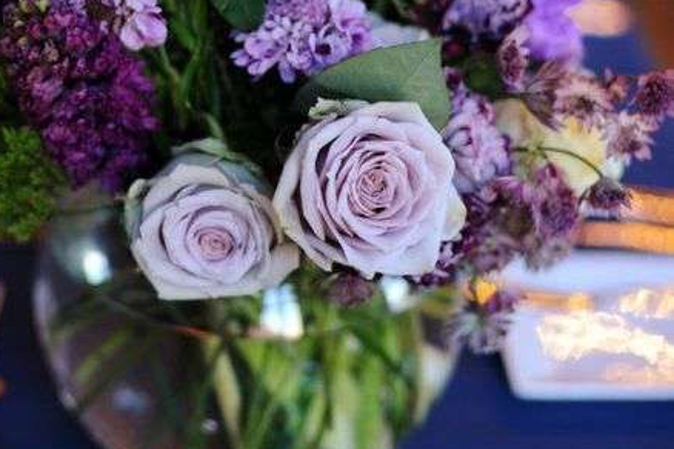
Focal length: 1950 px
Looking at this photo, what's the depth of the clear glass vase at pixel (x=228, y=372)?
77.3 centimeters
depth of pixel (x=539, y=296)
90.9 centimeters
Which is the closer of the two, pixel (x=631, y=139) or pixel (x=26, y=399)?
pixel (x=631, y=139)
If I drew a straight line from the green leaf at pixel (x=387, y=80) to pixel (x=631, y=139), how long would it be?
9.6 centimeters
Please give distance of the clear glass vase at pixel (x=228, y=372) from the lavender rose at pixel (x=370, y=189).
15.4 centimeters
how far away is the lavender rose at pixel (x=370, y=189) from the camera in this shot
65.3 centimeters
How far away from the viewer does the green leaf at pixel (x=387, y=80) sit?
68.5 centimeters
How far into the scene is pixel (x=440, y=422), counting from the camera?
84.6 centimeters
